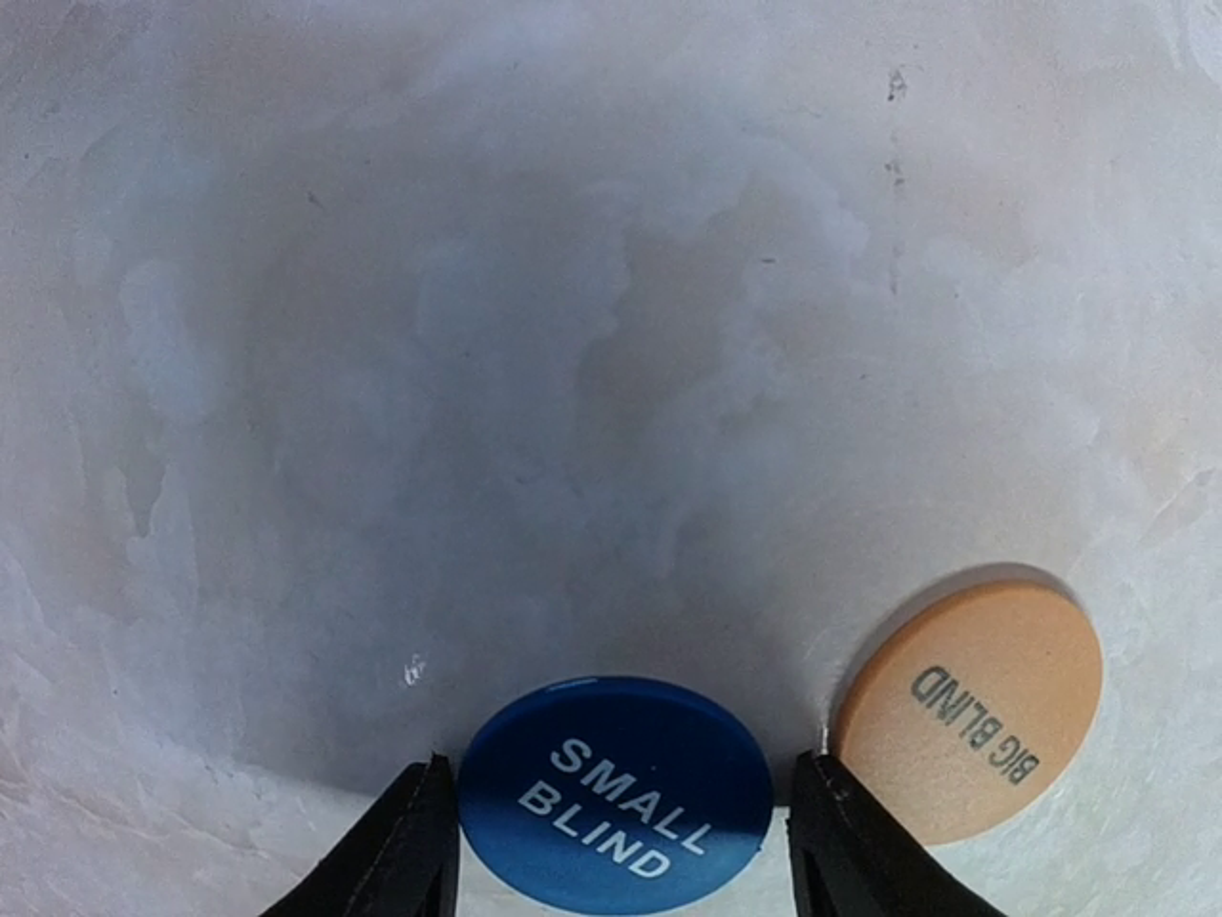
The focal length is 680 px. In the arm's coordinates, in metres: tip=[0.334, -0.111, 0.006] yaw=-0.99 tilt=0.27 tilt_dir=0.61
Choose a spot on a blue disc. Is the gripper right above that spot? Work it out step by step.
Blue disc: pixel (617, 793)
Going straight down, the gripper lands at: (621, 793)
Error right in the picture: about -0.001 m
Error up in the picture: about 0.003 m
Picture right, in the arm's axes = (cos(yaw), sin(yaw)) = (cos(-0.99), sin(-0.99)) = (0.549, -0.836)
Picture up, in the arm's axes = (-sin(yaw), cos(yaw)) = (0.836, 0.549)
Move = error right * picture right + error up * picture up = -0.001 * (0.549, -0.836) + 0.003 * (0.836, 0.549) = (0.002, 0.002) m
Target = tip + move = (0.334, -0.111) + (0.002, 0.002) = (0.336, -0.109) m
Distance to move = sqrt(0.002^2 + 0.002^2) = 0.003 m
Lined up (within 0.02 m)? 0.003 < 0.02, so yes
